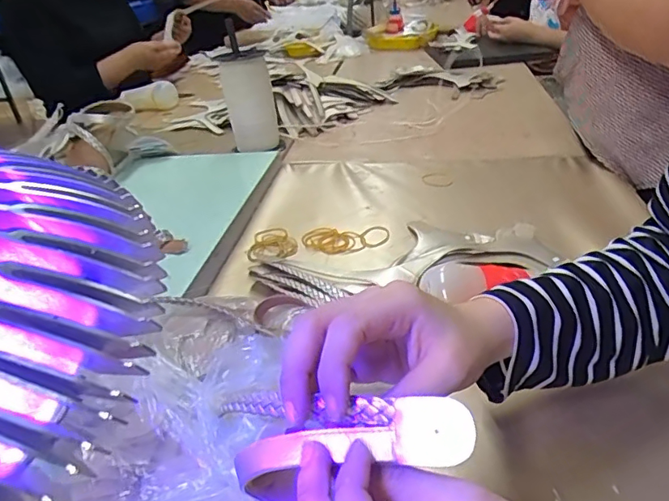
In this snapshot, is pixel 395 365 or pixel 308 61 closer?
pixel 395 365

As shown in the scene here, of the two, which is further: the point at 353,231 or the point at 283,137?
the point at 283,137

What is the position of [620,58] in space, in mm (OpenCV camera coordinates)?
(359, -241, 599)

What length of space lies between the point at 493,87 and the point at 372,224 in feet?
2.174

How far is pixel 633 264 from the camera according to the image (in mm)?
340

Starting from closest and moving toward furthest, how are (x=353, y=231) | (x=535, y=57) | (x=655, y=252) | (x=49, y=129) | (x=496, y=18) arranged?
(x=655, y=252), (x=353, y=231), (x=49, y=129), (x=535, y=57), (x=496, y=18)

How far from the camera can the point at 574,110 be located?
2.368 ft

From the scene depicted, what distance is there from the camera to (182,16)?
1.437 m

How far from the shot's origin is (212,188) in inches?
30.65

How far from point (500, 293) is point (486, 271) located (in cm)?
13.4

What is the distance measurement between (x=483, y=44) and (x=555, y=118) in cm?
58.7

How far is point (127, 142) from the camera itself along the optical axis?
2.699 feet

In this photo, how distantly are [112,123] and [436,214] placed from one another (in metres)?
0.502

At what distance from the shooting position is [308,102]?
0.981 m

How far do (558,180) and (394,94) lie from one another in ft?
1.798

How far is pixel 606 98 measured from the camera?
640 mm

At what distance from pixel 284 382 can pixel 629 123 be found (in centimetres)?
60.8

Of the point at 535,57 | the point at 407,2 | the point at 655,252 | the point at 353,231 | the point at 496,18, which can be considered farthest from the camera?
the point at 407,2

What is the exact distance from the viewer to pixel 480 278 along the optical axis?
446 millimetres

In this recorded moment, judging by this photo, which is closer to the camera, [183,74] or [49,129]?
[49,129]

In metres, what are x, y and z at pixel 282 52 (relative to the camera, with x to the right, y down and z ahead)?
(-0.165, -0.640, 1.624)

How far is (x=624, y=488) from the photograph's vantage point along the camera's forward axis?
1.059ft

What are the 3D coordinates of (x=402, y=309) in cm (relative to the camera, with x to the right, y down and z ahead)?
(3.4, 2.9, 24.8)
